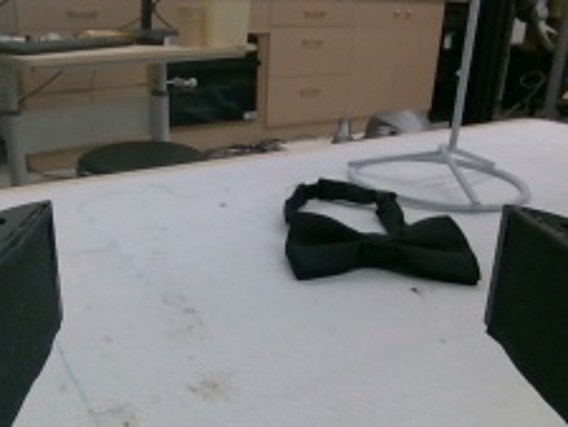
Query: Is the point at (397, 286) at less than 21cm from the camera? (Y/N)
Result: N.
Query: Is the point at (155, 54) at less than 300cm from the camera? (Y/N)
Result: Y.
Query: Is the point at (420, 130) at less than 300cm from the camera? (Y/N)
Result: Y.
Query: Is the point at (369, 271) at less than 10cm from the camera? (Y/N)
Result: N.
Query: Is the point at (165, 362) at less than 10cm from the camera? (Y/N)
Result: N.
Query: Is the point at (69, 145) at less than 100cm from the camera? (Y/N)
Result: N.
